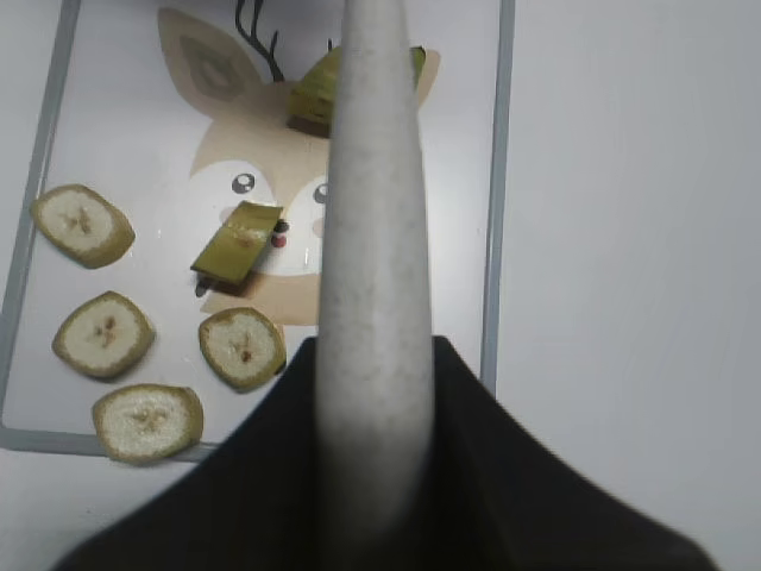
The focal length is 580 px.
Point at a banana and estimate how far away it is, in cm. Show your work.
Pixel: (86, 226)
Edge pixels: (61, 250), (103, 197)
Size in the image = √((103 − 61)² + (250 − 197)²) = 68 px
Physical size ≈ 2.9 cm
Distance from the camera = focal length × physical size / size in the image = 580 × 2.9 / 68 = 24.7 cm
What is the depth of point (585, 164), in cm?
30.1
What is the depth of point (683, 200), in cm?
30.3
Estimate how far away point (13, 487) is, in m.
0.251
